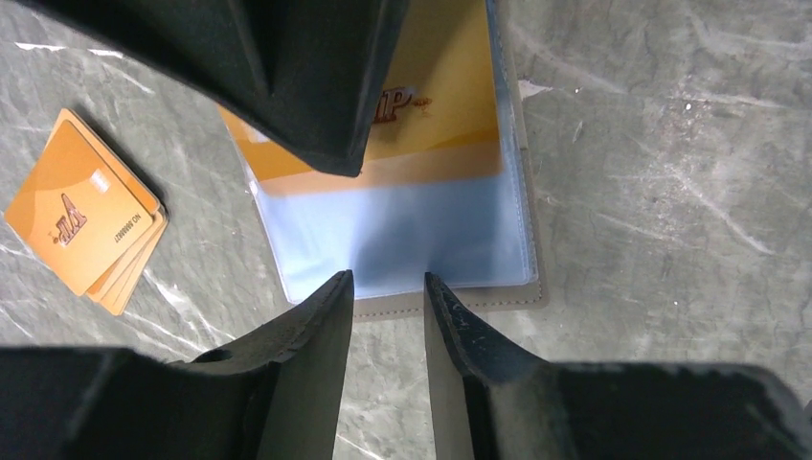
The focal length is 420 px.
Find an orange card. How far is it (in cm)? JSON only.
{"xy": [77, 216], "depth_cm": 19.2}
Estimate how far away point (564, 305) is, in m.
0.148
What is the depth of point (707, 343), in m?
0.138
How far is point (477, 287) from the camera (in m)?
0.154
